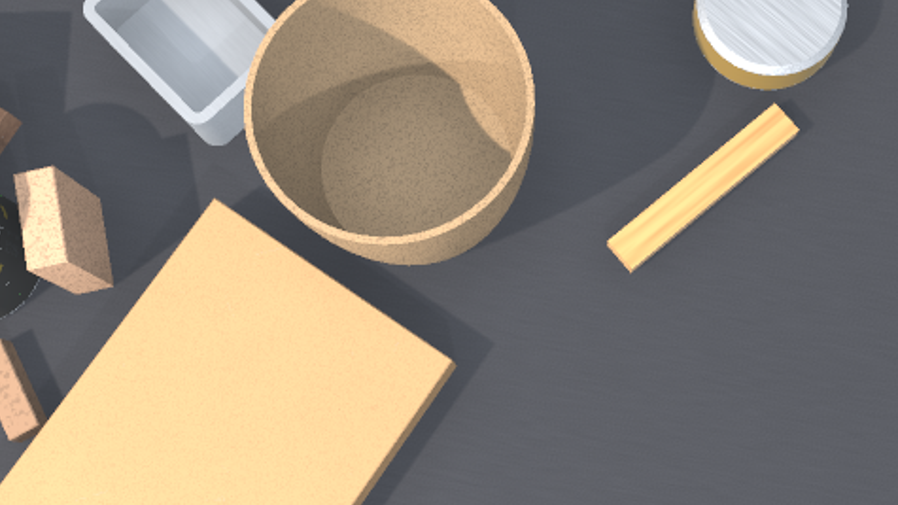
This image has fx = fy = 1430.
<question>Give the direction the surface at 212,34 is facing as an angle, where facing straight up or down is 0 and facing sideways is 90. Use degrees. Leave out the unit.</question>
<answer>0</answer>
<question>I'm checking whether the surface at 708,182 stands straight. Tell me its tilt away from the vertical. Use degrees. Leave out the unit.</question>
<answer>90</answer>
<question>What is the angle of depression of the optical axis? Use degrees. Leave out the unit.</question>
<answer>78</answer>
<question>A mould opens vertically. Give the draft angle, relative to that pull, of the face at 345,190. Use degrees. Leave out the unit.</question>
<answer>90</answer>
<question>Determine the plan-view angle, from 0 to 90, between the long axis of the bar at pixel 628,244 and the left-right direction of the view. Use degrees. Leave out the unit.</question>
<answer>39</answer>
